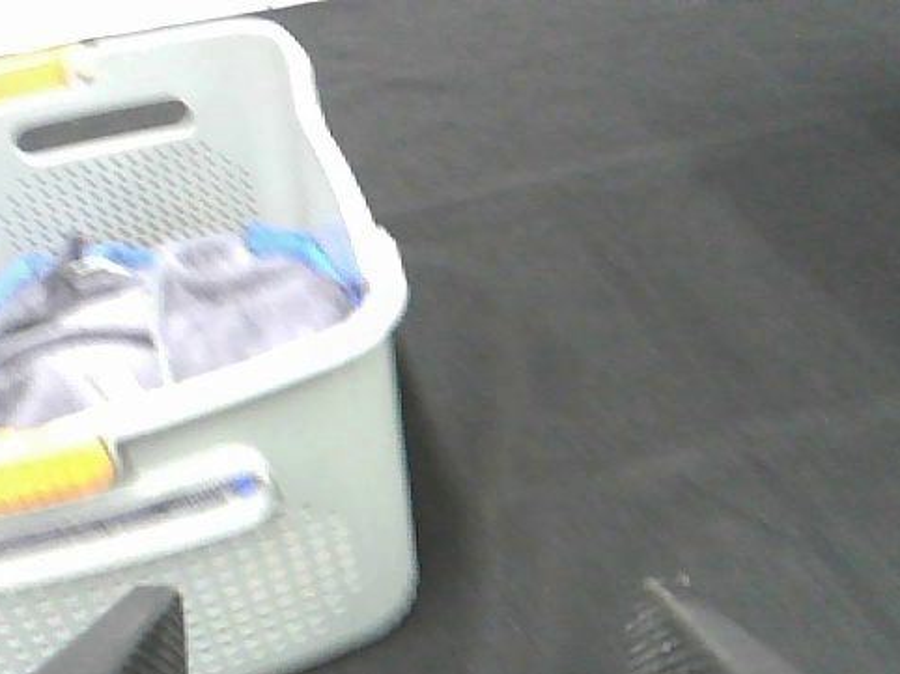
[request] Quick check: is the slate-grey towel at column 129, row 337 more than 20 cm away from the fingertips on the gripper, as the crow flies? Yes or no?
[reply] yes
[request] On the screen, to get to the slate-grey towel at column 129, row 337, which vertical direction does the grey perforated basket at column 316, row 506 need to take?
[reply] up
[request] in the photo, which way should the gripper shift sideways to get out of the way of the grey perforated basket at column 316, row 506?
[reply] right
[request] If the gripper moves 30 cm straight forward, do its fingertips overshoot the position level with the grey perforated basket at column 316, row 506? Yes or no?
[reply] yes
